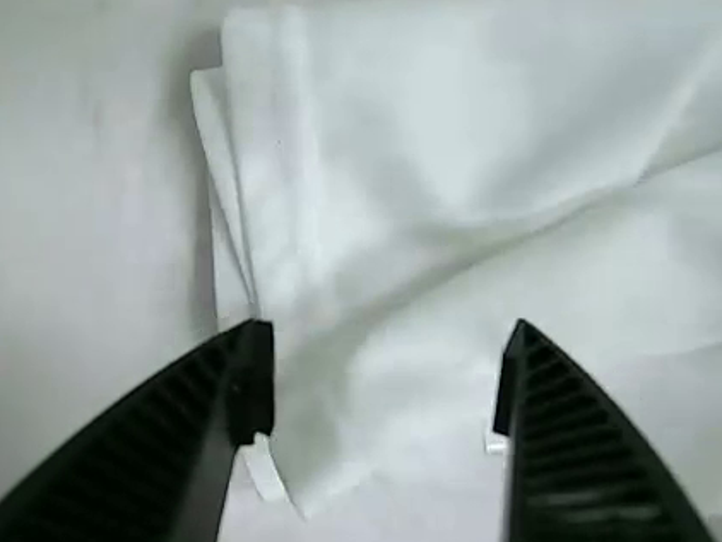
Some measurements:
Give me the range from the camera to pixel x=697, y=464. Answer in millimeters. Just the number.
233
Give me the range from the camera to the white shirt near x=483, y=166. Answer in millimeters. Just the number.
205
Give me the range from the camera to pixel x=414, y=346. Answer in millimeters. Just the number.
221
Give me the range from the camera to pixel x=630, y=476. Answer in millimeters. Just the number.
94
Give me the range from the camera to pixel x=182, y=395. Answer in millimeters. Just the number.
114
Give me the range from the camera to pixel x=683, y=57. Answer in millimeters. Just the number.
197
